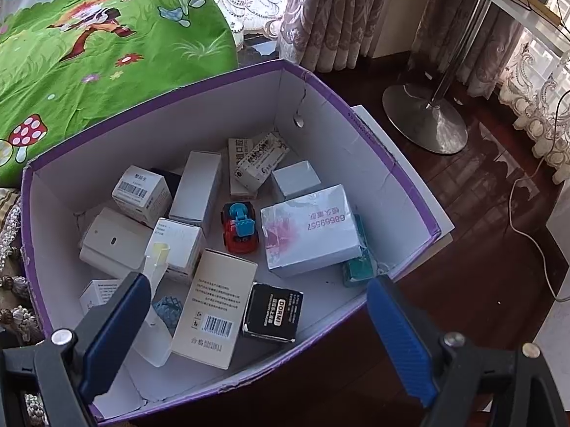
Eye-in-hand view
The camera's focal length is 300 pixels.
Which way should the purple-edged cardboard box at pixel column 401, row 181 slide to reach the nearer side edge of the photo, left or right?
right

If the purple-edged cardboard box at pixel column 401, row 181 were knocked straight sideways toward the farther of the photo's left and right edges, which edge would it head for, left or right?
left

